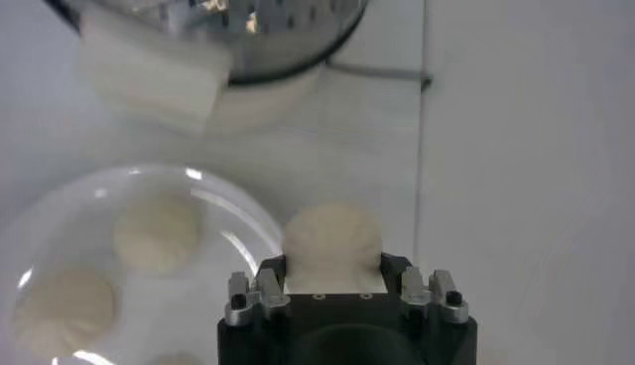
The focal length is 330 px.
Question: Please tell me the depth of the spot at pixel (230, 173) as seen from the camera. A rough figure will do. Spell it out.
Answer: Four hundred millimetres.

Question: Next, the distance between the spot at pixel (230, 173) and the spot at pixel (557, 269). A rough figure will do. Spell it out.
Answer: Five hundred twenty-eight millimetres.

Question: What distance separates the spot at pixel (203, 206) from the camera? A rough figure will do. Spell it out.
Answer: Three hundred seventy-four millimetres.

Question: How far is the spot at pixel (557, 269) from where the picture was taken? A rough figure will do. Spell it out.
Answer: Five hundred twenty-two millimetres.

